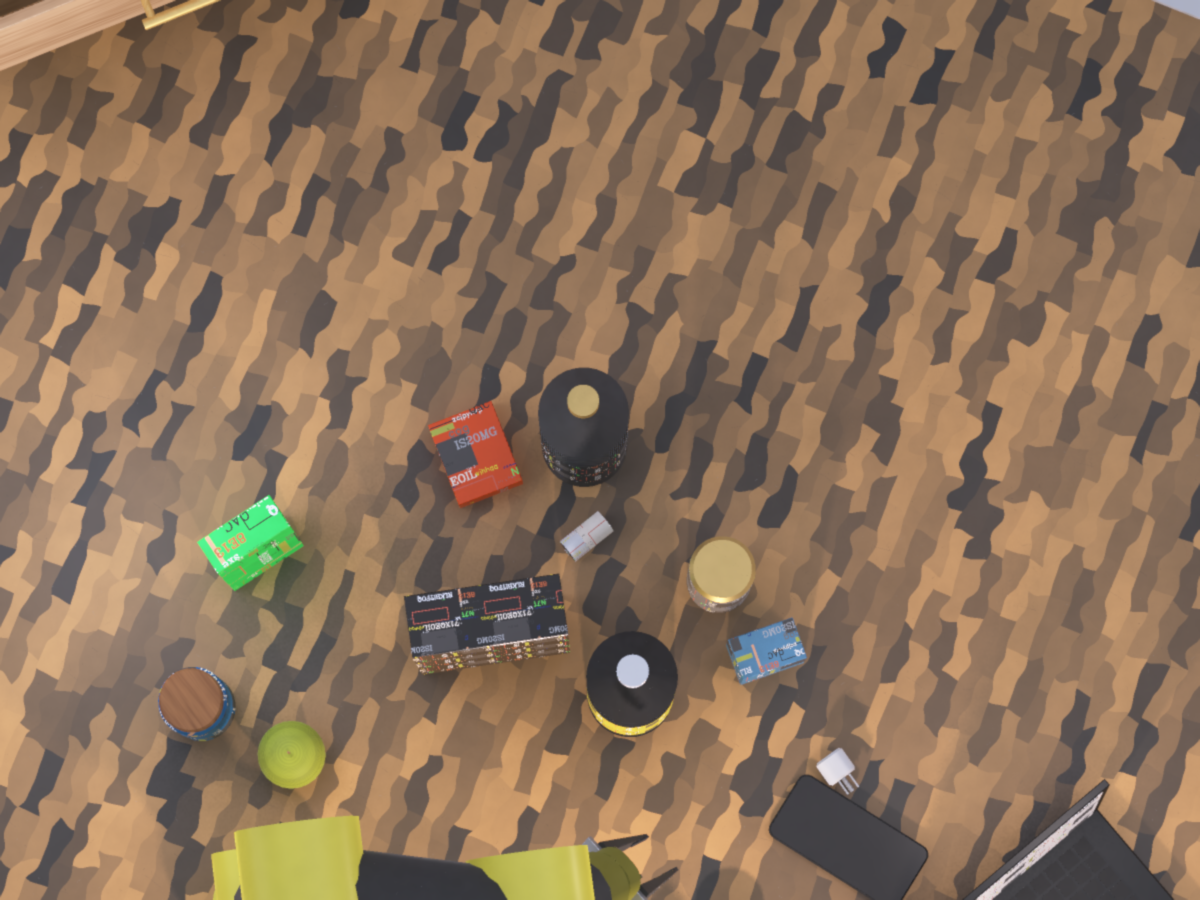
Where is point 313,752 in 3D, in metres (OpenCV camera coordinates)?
(-0.287, 0.303, 3.852)

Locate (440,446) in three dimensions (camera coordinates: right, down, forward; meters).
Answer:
(-0.163, -0.004, 3.920)

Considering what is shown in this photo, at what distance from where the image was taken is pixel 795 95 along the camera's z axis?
3.997m

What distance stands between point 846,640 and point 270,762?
0.598 meters

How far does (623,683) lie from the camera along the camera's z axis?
360.4 centimetres

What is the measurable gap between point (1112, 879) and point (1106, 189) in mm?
711

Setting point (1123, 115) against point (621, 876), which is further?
point (1123, 115)

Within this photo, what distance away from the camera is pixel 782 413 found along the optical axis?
12.968ft

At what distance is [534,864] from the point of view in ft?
11.051

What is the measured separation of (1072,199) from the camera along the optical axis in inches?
156.79

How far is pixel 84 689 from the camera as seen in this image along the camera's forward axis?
3915 mm

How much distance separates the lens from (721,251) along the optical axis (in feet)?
13.042

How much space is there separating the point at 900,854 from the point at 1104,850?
0.675ft

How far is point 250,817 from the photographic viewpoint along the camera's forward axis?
389.7 cm

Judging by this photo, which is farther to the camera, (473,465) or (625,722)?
(473,465)

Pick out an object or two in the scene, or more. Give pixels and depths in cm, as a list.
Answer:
- box (487, 624): 371.0 cm

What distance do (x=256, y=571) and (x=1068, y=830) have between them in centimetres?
85.6
